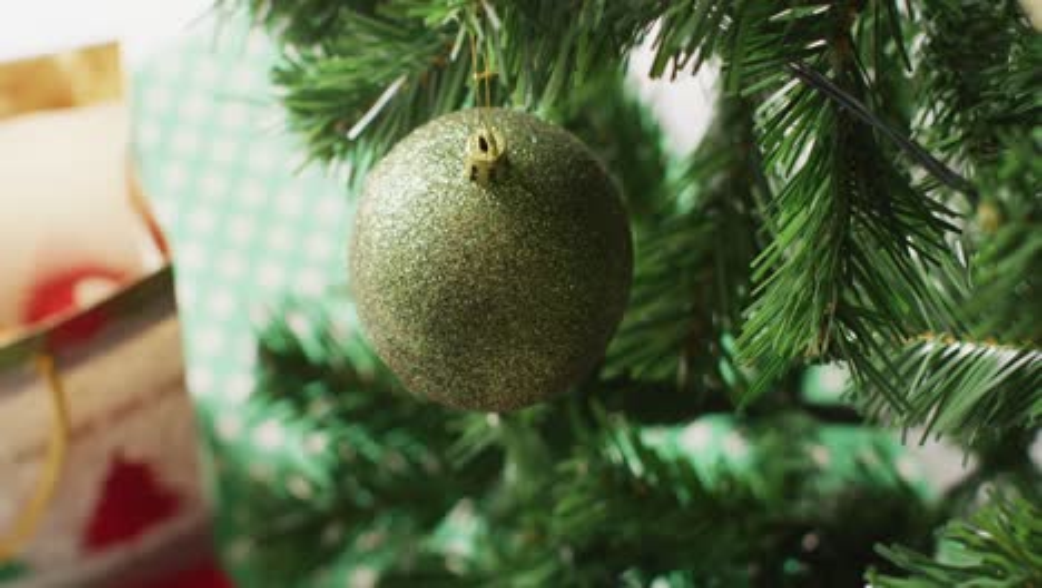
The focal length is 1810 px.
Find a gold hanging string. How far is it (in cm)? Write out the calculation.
Location: (482, 74)
Edge pixels: (473, 32), (486, 108)
Span in pixels = sqrt((486 - 473)^2 + (108 - 32)^2) = 77 px
Actual span: about 2.1 cm
Distance = focal length * actual span / span in pixels = 1810 * 2.1 / 77 = 49.4 cm
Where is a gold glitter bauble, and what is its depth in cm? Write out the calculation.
Location: (490, 261)
Edge pixels: (488, 110), (490, 410)
Span in pixels = sqrt((490 - 488)^2 + (410 - 110)^2) = 300 px
Actual span: about 7.9 cm
Distance = focal length * actual span / span in pixels = 1810 * 7.9 / 300 = 47.7 cm
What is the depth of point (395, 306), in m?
0.480
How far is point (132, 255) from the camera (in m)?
0.710
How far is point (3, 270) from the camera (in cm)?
68.6
